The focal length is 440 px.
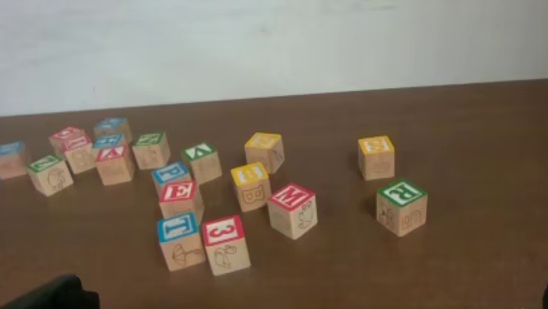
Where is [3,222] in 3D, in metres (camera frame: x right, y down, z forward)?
(-0.266, 0.067, 0.444)

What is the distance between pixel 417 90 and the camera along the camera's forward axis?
0.595 metres

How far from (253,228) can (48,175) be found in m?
0.241

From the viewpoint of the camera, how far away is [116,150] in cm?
47.8

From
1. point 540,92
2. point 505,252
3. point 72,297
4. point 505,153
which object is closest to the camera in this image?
point 72,297

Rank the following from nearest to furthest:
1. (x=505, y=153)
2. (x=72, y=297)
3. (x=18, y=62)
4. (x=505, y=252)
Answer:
(x=72, y=297) < (x=505, y=252) < (x=505, y=153) < (x=18, y=62)

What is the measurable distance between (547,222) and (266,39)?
40.2 centimetres

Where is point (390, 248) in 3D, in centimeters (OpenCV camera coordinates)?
(9.3, 7.4, 34.1)

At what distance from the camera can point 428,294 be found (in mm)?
296

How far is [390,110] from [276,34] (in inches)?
7.29

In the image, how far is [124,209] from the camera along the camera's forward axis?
436 mm

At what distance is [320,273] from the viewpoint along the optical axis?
1.079 ft

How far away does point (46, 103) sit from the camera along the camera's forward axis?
2.232 ft

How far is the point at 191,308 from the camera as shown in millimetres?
318

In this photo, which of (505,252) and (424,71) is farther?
(424,71)

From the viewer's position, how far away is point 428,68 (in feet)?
1.928

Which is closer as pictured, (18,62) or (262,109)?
(262,109)

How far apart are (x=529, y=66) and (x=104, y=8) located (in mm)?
586

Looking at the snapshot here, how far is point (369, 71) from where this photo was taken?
0.598m

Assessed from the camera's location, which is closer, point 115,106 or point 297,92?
point 297,92

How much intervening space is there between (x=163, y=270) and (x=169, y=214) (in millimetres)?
50

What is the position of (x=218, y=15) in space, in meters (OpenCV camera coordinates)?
(-0.073, -0.186, 0.580)

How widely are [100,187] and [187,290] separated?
0.200 m
